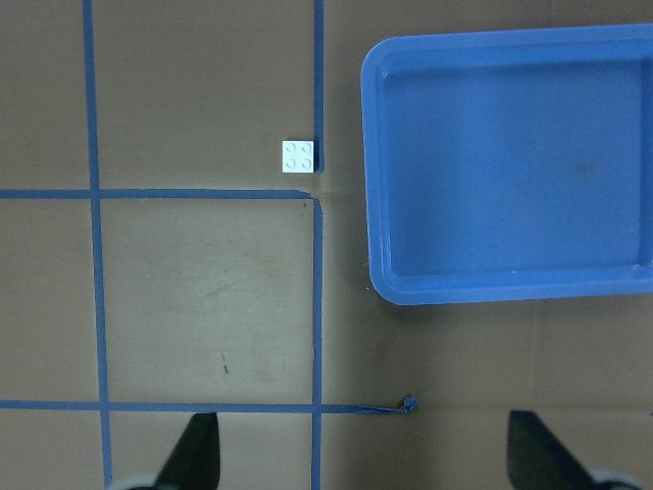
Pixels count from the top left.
Tell me the distance from the viewpoint to point (635, 264). 51.0 cm
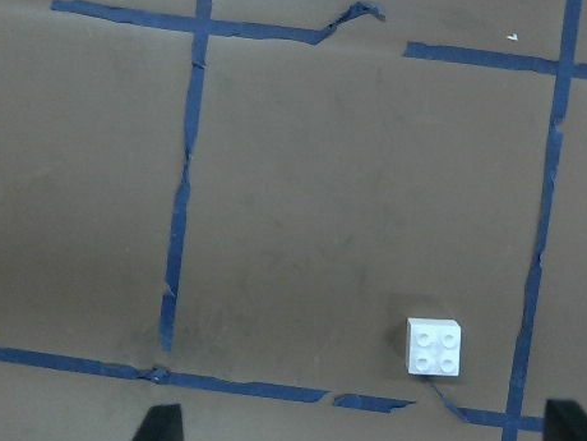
Tell me the distance from the viewpoint to point (292, 403). 40.4 cm
